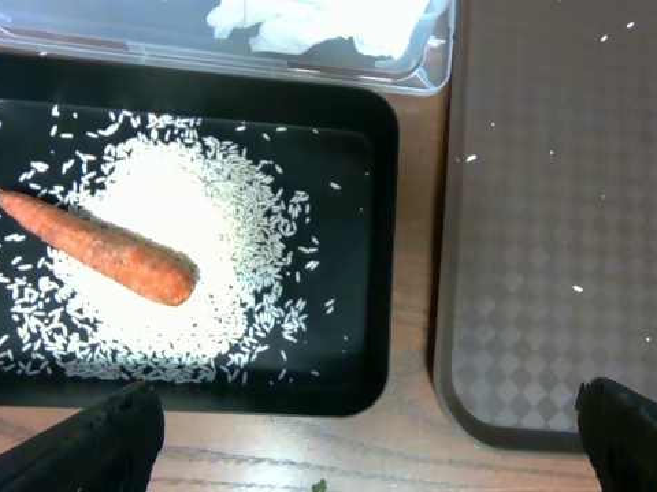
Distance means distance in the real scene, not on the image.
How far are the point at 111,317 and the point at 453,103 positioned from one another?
26.0 centimetres

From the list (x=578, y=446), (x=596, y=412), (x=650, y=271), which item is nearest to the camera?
(x=596, y=412)

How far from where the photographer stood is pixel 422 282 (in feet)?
0.94

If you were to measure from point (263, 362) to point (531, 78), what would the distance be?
0.27 m

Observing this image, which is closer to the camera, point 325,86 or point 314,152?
point 325,86

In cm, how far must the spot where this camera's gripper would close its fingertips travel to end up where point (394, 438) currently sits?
19.5

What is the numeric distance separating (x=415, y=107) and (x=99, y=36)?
214mm

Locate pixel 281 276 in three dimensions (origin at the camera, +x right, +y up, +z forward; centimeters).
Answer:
(-2.9, -1.9, 28.1)

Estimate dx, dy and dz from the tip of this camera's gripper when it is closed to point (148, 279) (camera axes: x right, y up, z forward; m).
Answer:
(-0.105, 0.016, 0.157)

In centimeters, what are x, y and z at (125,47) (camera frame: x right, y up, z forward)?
(-13.2, 13.1, 30.2)

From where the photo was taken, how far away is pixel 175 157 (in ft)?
0.96

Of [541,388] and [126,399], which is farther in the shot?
[541,388]

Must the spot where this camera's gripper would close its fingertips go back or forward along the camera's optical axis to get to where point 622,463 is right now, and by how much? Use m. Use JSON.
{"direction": "back", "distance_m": 0.019}

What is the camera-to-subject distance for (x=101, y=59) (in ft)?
0.98

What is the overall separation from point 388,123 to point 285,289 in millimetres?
120

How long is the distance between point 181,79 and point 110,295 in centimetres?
13.7

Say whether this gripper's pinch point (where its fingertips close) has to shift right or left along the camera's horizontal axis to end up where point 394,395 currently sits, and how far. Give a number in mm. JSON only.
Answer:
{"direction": "right", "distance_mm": 34}

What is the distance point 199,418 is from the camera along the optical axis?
26.9 cm

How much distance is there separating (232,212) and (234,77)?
0.271 ft

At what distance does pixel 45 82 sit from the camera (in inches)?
11.19

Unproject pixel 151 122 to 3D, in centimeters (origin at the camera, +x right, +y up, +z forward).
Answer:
(-11.3, 8.0, 29.6)

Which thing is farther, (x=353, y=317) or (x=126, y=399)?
(x=353, y=317)

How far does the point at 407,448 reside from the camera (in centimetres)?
26.7

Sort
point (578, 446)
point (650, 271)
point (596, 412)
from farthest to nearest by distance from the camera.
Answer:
point (650, 271), point (578, 446), point (596, 412)

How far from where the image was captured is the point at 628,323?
279 mm

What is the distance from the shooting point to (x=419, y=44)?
0.945 feet

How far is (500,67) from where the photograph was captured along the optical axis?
1.018 ft
